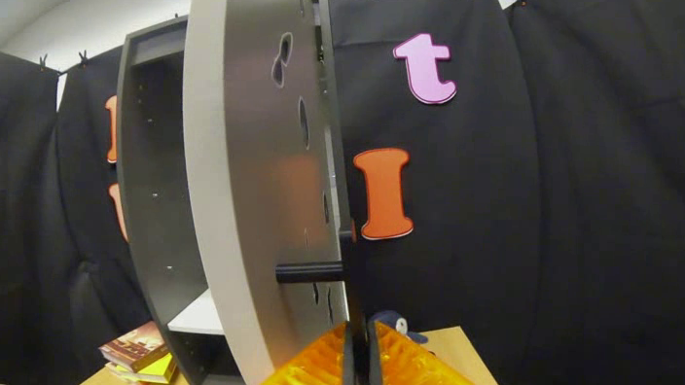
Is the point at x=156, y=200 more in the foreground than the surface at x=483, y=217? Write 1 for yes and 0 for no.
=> 1
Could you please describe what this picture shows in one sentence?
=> A grey cabinet-like unit with a black handle stands in front of black curtains decorated with colourful letter shapes, with orange gripper fingers at the bottom of the view and a few items on wooden surfaces behind.
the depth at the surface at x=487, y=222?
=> 884 millimeters
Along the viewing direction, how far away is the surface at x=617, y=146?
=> 639 millimeters
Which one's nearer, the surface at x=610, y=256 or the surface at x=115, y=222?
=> The surface at x=610, y=256
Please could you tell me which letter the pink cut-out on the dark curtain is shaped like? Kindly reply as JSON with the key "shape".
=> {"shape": "lowercase letter t"}
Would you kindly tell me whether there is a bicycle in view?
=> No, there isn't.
